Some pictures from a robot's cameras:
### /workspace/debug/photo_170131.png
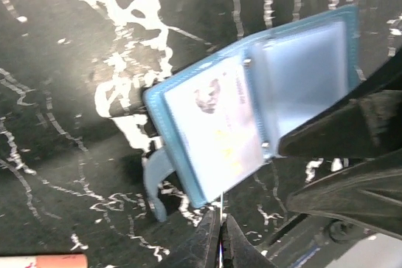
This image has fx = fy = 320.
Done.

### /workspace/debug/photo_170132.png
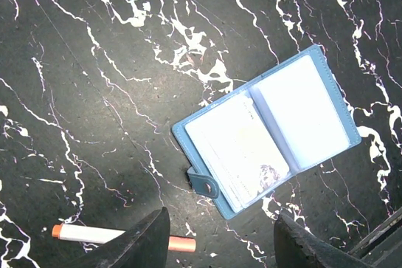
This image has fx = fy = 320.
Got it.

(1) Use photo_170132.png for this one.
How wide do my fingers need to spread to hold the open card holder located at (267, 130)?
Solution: 0.101 m.
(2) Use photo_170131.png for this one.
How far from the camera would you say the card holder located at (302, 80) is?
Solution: 0.249 m.
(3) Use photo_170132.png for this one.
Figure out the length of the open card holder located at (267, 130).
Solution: 0.162 m.
